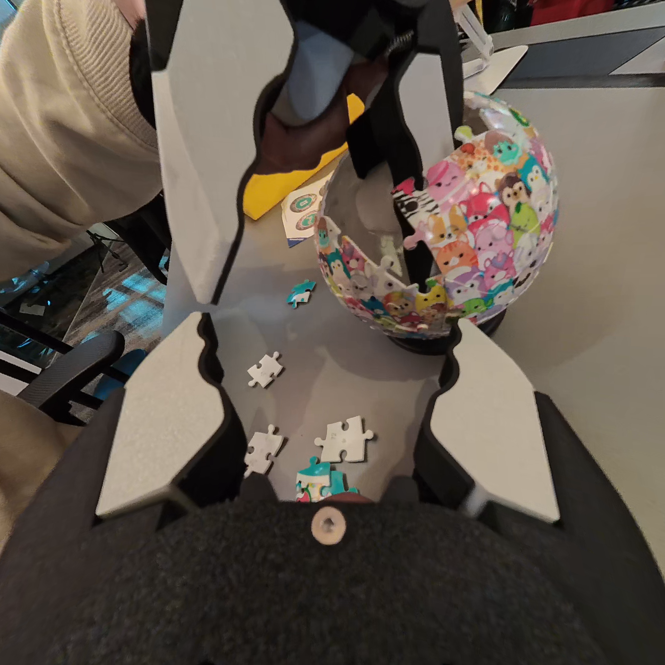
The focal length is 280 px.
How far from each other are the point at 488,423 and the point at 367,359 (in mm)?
144

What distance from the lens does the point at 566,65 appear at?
350 millimetres

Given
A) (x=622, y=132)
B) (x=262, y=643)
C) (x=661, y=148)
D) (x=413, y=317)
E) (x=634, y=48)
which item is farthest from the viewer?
(x=634, y=48)

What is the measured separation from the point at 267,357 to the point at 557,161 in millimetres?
322

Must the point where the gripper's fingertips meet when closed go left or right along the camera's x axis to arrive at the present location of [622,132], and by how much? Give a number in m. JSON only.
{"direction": "right", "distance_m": 0.253}

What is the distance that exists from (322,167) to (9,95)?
402 millimetres

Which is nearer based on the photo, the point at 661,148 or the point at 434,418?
the point at 434,418

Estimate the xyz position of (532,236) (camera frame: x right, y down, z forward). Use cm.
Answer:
(8.2, -4.0, 11.5)

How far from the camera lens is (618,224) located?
0.635 feet

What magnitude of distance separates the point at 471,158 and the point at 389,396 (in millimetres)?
139

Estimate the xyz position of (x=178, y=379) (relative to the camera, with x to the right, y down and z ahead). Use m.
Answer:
(-0.046, 0.014, 0.084)

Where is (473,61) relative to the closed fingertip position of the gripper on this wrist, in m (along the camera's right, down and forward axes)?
(0.236, -0.442, 0.323)

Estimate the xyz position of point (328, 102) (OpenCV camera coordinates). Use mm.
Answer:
(-2, -99, 120)

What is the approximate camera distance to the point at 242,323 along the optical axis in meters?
0.315

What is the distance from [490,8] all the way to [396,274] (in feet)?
4.620

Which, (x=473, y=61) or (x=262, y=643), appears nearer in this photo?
(x=262, y=643)

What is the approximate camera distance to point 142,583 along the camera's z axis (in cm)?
4.2

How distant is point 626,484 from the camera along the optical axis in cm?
12.0

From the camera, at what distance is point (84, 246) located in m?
3.630

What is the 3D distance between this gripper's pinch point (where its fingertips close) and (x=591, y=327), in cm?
15.3

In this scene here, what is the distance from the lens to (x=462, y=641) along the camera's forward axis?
0.124ft

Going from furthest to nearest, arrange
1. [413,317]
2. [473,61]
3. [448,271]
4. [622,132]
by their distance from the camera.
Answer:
[473,61]
[622,132]
[413,317]
[448,271]

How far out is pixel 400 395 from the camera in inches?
7.37

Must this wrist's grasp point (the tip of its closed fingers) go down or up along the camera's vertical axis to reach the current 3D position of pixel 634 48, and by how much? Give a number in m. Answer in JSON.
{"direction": "up", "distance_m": 0.306}

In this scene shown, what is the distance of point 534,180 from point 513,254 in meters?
0.028

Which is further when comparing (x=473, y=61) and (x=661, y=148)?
(x=473, y=61)

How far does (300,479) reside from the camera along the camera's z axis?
17.7cm
